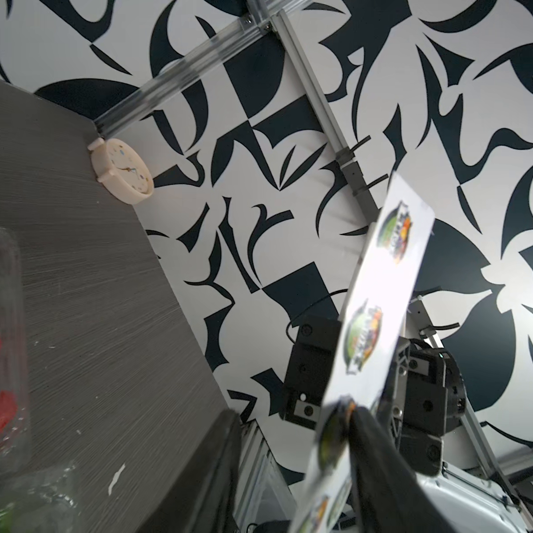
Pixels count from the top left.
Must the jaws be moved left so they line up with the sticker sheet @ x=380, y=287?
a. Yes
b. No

b.

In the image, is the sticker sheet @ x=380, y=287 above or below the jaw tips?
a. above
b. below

a.

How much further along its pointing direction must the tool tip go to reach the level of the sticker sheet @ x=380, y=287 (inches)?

0.7 in

